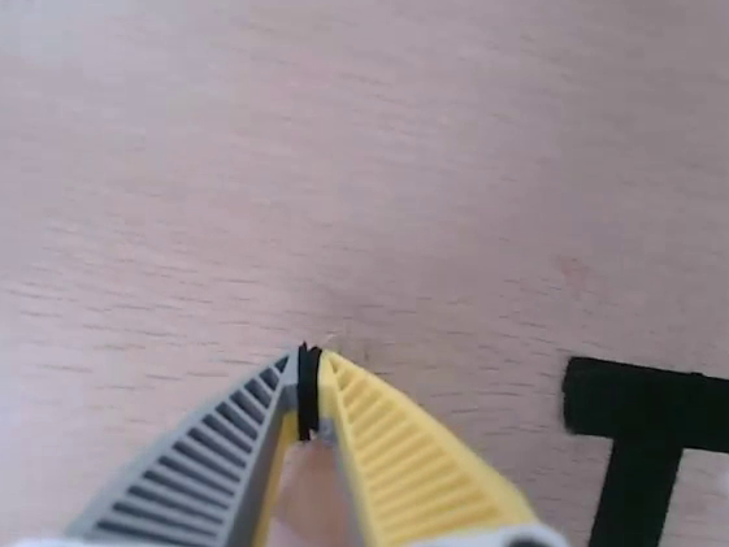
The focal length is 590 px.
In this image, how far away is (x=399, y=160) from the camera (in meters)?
0.127

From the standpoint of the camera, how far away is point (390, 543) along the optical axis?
7.8 cm

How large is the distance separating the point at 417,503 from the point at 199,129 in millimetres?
84

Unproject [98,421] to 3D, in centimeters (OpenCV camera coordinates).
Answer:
(-5.7, 3.2, 12.6)

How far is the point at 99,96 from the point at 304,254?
52 mm

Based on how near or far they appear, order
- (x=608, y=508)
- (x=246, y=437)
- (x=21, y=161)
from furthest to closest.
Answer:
1. (x=608, y=508)
2. (x=21, y=161)
3. (x=246, y=437)

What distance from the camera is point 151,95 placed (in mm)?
120

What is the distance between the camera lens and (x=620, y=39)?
0.422ft

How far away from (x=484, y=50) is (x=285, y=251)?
0.060 metres

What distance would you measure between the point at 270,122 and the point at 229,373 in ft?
0.179

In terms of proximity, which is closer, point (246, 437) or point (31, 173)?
point (246, 437)

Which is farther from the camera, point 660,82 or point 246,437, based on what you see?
point 660,82

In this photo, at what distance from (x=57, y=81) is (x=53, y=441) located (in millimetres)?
75

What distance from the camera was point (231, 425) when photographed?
0.096m

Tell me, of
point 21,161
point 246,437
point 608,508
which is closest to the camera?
point 246,437

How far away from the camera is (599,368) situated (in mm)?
135

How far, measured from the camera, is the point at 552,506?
13.8 centimetres

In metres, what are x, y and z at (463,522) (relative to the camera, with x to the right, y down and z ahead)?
(0.013, 0.034, 0.081)

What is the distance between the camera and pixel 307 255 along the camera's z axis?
0.127 metres

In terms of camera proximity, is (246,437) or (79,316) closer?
(246,437)

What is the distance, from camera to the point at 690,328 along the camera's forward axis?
0.138m

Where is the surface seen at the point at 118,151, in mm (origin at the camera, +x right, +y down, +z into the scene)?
(-50, -25, 120)

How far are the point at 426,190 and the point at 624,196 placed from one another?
0.144 feet
